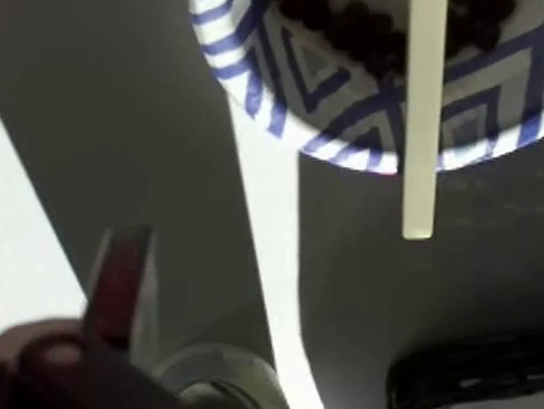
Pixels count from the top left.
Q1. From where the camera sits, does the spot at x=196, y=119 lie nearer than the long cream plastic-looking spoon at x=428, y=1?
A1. no

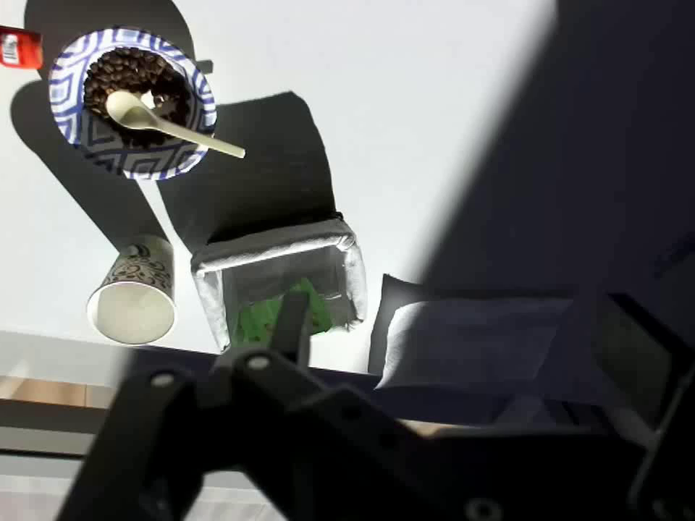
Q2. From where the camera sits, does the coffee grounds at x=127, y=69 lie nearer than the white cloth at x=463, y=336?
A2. yes

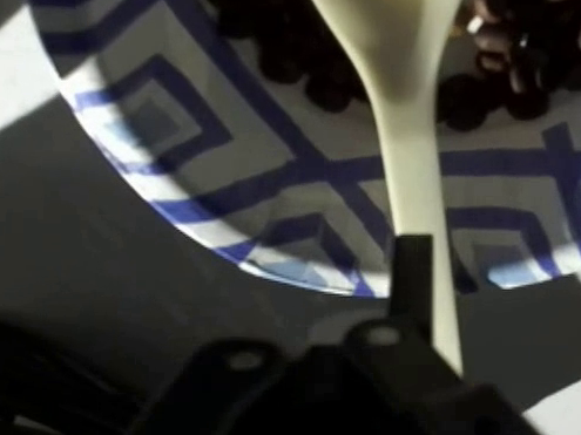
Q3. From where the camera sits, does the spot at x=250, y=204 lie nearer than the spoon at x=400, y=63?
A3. no

